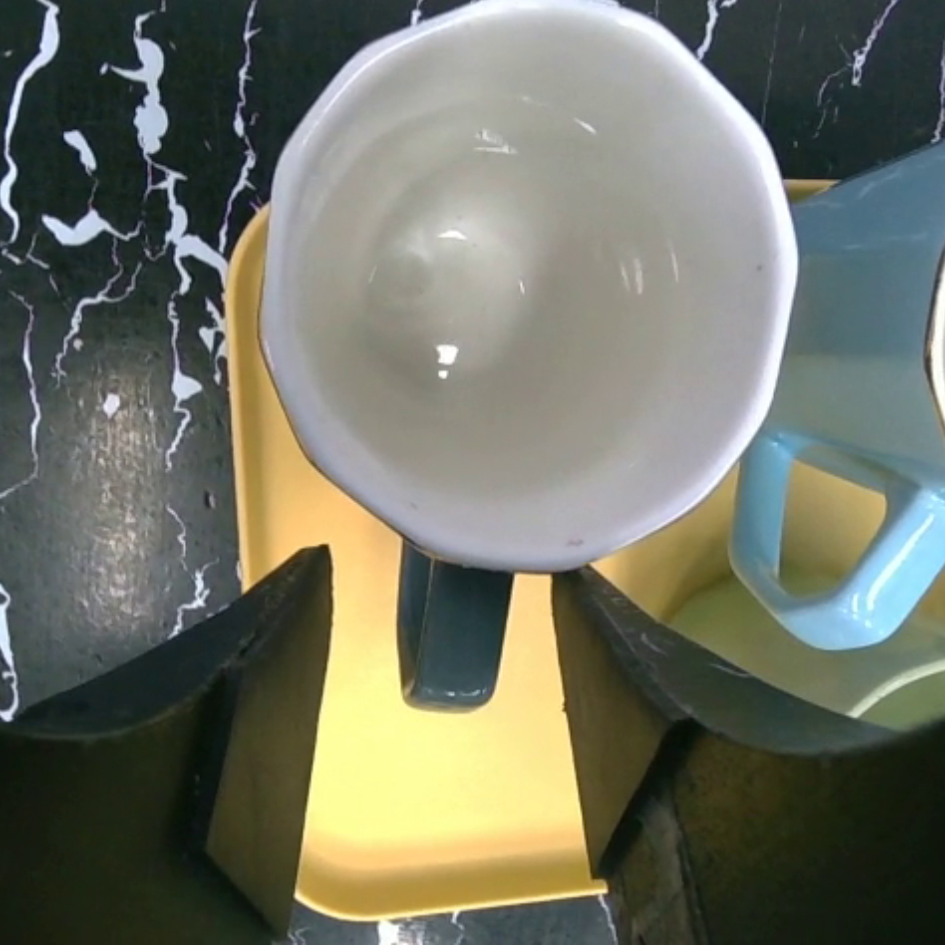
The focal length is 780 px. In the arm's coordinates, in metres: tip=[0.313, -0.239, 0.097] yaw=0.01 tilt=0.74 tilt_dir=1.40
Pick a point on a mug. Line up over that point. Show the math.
Mug: pixel (531, 258)
Where the gripper would land: (447, 574)
Gap right in the image ≈ 0.017 m
Gap up in the image ≈ 0.061 m
Image right, in the arm's axes = (cos(yaw), sin(yaw)) = (cos(0.01), sin(0.01)) = (1.000, 0.010)
Image up, in the arm's axes = (-sin(yaw), cos(yaw)) = (-0.010, 1.000)
Move = gap right × image right + gap up × image up = 0.017 × (1.000, 0.010) + 0.061 × (-0.010, 1.000) = (0.016, 0.061) m
Goal = tip + move = (0.313, -0.239) + (0.016, 0.061) = (0.329, -0.178) m
Distance to move = √(0.016² + 0.061²) = 0.063 m
Already lined up (within 0.02 m)? 0.063 ≥ 0.02, so no
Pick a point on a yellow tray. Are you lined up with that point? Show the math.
Yellow tray: pixel (439, 814)
Where the gripper would land: (447, 574)
Gap right in the image ≈ 0.011 m
Gap up in the image ≈ -0.102 m
Image right, in the arm's axes = (cos(yaw), sin(yaw)) = (cos(0.01), sin(0.01)) = (1.000, 0.010)
Image up, in the arm's axes = (-sin(yaw), cos(yaw)) = (-0.010, 1.000)
Move = gap right × image right + gap up × image up = 0.011 × (1.000, 0.010) + (-0.102) × (-0.010, 1.000) = (0.012, -0.102) m
Goal = tip + move = (0.313, -0.239) + (0.012, -0.102) = (0.325, -0.341) m
Distance to move = √(0.012² + (-0.102)²) = 0.103 m
Lined up (within 0.02 m)? 0.103 ≥ 0.02, so no
